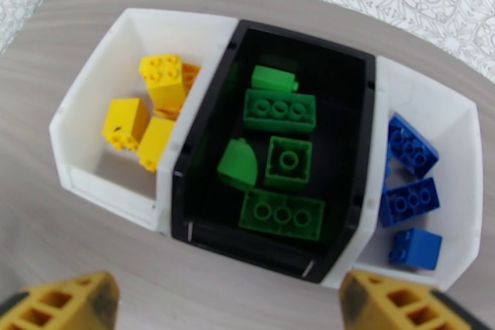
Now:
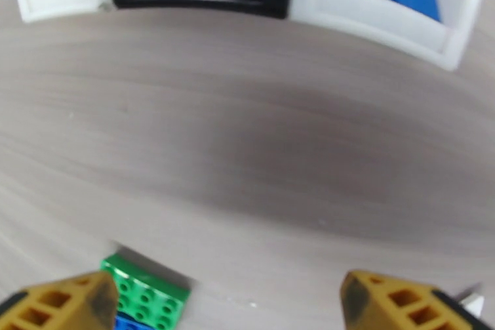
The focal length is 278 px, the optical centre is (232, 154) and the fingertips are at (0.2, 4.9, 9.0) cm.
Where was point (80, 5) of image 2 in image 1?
[135, 219]
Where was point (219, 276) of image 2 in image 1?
out of view
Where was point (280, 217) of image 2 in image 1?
out of view
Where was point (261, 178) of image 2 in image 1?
out of view
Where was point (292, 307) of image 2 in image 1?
out of view
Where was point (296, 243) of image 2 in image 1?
out of view
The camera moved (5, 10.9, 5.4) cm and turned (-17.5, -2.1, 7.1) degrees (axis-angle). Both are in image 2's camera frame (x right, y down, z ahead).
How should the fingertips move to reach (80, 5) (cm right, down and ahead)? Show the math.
Match in image 1: (135, 219)
Lens distortion: too large to triangulate
Depth ~ 16.0 cm
Right of the camera ~ -11.6 cm
Down from the camera ~ -11.4 cm
From the fingertips = (right, down, depth) - fingertips = (-11.6, -11.4, 16.0) - (0.2, 4.9, 9.0) = (-11.8, -16.3, 7.0) cm
Would closing now pinch that exact spot? no
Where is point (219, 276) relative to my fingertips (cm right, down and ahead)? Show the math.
Match in image 1: out of view, so can't triangulate
Depth ~ 16.7 cm
Right of the camera ~ -0.9 cm
Down from the camera ~ 7.9 cm
From the fingertips = (right, down, depth) - fingertips = (-0.9, 7.9, 16.7) - (0.2, 4.9, 9.0) = (-1.1, 3.0, 7.7) cm
Would closing now pinch that exact spot? no
